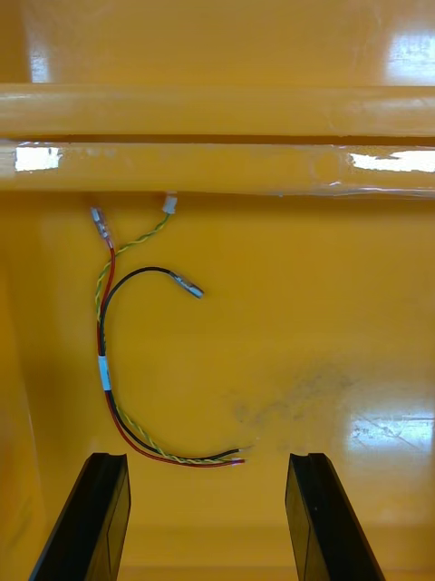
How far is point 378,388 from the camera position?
217 millimetres

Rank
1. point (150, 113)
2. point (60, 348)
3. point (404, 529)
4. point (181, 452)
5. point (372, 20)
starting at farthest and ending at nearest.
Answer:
point (404, 529) → point (181, 452) → point (60, 348) → point (372, 20) → point (150, 113)

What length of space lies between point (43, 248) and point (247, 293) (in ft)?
0.372

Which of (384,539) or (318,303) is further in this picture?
(384,539)

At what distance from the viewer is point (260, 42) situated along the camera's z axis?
16.2 centimetres

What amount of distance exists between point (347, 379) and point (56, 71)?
0.225 m

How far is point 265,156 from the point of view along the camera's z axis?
0.380 ft

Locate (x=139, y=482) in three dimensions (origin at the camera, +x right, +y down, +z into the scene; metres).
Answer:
(-0.047, 0.128, 0.236)

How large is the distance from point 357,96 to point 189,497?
0.809ft

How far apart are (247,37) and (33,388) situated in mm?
221

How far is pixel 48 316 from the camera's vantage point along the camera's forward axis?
20.2 centimetres

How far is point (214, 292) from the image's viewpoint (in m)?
0.198

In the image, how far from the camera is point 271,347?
0.208 meters

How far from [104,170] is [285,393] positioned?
16.4 centimetres

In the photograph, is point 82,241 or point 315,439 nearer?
point 82,241

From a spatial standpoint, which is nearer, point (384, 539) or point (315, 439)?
point (315, 439)

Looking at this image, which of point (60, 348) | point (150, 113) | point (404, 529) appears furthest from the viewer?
point (404, 529)

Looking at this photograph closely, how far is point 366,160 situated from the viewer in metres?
0.116

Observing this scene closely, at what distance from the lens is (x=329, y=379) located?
215 mm

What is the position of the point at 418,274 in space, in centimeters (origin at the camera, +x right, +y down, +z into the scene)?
(11.5, -0.9, 19.6)

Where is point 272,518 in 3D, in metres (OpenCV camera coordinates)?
(0.043, 0.159, 0.246)

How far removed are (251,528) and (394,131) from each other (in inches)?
10.19

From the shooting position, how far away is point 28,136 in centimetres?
11.5
